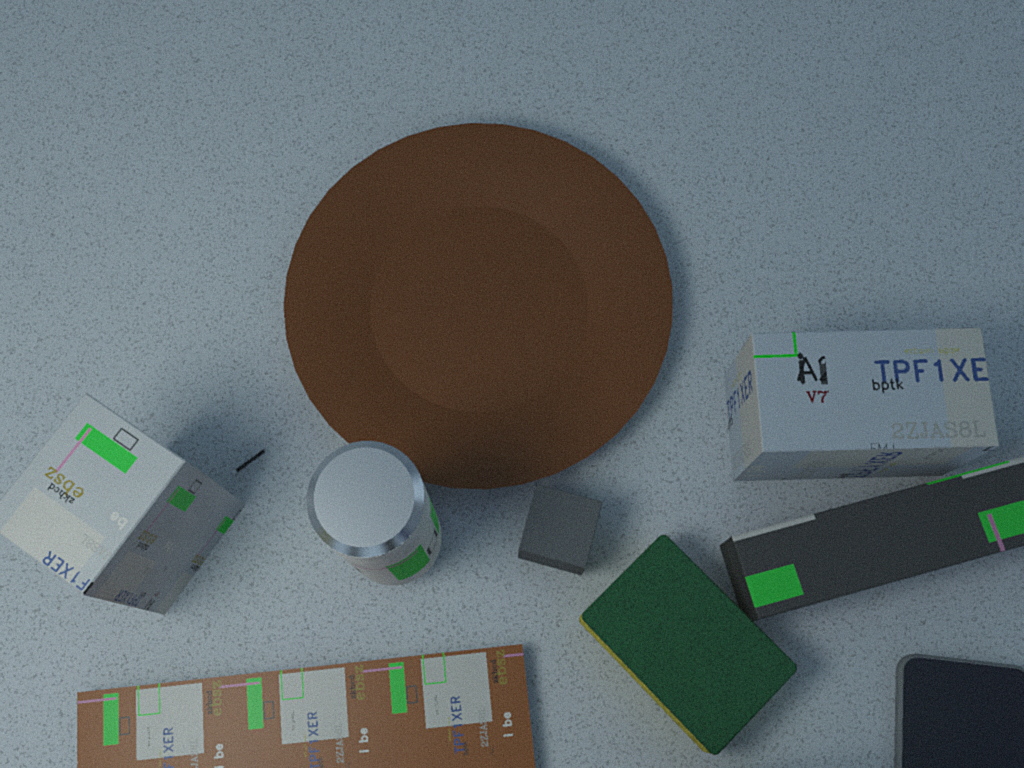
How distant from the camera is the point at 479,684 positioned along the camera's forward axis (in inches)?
23.10

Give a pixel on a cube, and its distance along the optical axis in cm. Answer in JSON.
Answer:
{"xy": [559, 529], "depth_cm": 58.5}

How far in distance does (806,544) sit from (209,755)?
1.090ft

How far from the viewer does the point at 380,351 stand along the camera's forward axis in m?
0.647

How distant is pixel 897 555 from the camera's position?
58.0 cm

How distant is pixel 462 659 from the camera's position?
0.590 m

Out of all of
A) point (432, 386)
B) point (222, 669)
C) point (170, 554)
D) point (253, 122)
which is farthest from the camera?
point (253, 122)

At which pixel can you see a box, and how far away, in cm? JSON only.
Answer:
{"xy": [115, 511], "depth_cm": 50.3}

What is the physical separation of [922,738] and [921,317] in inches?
9.46

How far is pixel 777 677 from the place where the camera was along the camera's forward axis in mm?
570

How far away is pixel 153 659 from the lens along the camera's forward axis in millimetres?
603

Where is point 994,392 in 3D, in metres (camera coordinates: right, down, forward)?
(0.282, 0.005, 0.644)

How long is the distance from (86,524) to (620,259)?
12.98 inches

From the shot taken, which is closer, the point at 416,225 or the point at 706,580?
the point at 706,580

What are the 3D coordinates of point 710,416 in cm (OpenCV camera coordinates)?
(11.5, 1.9, 64.0)

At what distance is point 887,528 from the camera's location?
58.3 cm

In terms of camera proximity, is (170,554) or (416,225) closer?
(170,554)

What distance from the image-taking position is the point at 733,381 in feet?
2.033

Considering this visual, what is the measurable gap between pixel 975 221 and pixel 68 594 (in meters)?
0.575
